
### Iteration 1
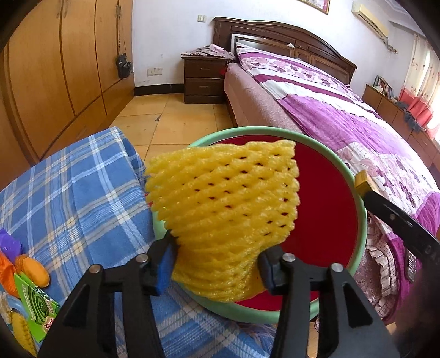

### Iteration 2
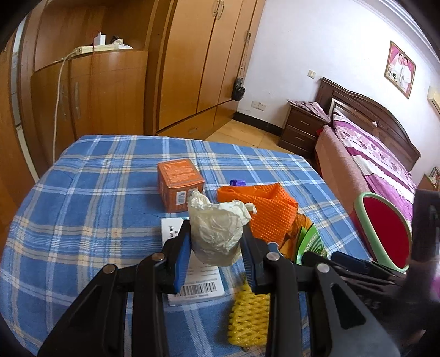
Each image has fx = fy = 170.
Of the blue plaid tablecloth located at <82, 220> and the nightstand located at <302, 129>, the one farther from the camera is the nightstand.
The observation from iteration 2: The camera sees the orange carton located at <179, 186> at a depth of 17.7 centimetres.
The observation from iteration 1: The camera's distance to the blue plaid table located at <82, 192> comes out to 16.8 centimetres.
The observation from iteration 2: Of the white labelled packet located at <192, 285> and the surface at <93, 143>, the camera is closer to the white labelled packet located at <192, 285>.
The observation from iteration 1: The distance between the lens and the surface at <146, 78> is 161.8 centimetres.
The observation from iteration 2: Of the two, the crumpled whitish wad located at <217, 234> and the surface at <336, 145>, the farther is the surface at <336, 145>.
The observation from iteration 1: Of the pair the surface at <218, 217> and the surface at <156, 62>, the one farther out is the surface at <156, 62>.
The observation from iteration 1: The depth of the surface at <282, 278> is 6.4 centimetres.
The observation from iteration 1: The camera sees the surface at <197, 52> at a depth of 130.0 centimetres.
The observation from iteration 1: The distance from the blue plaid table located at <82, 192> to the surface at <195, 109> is 155.7 centimetres.
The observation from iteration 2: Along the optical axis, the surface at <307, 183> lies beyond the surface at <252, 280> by 25.3 centimetres.
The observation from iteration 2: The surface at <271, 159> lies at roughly 36.7 centimetres from the camera.
